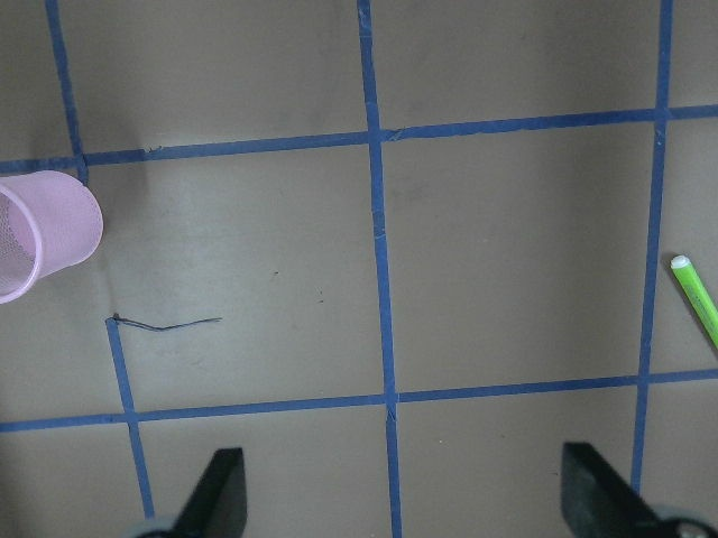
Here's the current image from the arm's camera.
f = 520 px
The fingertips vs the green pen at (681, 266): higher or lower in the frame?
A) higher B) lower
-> B)
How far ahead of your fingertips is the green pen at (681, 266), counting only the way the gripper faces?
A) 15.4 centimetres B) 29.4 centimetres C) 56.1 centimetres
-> B)
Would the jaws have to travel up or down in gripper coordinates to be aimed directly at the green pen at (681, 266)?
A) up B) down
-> A)
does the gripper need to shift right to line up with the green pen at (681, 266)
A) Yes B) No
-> A)
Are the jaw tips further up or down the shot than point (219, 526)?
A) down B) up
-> B)
